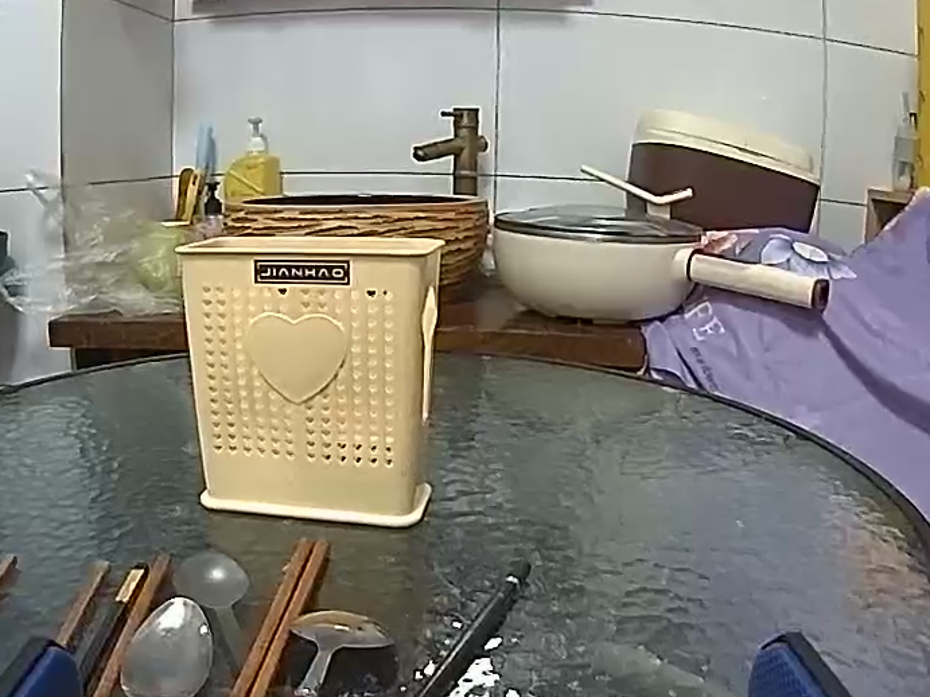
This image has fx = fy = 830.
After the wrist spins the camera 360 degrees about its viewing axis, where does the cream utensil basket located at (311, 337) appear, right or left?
left
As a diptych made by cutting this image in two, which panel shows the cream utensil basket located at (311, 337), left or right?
left
